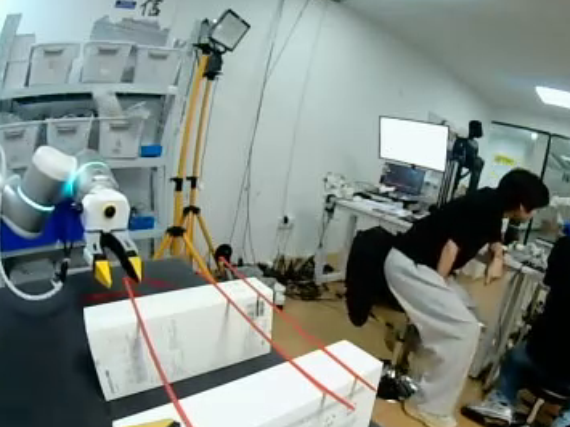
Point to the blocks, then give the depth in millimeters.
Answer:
[268,426], 242 millimeters

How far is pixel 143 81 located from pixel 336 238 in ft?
7.967

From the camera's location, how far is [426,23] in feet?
9.450

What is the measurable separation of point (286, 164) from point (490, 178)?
3937 millimetres

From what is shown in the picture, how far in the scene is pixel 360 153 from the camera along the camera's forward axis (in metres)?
3.570

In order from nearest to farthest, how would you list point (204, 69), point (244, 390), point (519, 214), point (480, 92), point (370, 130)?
point (244, 390) → point (519, 214) → point (204, 69) → point (370, 130) → point (480, 92)

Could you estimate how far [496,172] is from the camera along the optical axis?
4908 millimetres

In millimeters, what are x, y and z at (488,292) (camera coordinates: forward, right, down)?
(2735, 1927, 716)

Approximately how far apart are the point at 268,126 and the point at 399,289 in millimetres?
2014

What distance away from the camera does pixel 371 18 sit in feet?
10.340

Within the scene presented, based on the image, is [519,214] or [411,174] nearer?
[519,214]

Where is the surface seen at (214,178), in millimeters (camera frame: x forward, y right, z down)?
(2697, -575, -288)

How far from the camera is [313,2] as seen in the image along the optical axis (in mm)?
2763

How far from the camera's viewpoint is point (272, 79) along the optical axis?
2776mm

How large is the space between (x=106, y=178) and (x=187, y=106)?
1621 mm

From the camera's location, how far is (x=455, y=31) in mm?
2837

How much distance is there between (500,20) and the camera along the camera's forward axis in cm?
220.8

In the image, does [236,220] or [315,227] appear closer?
[236,220]
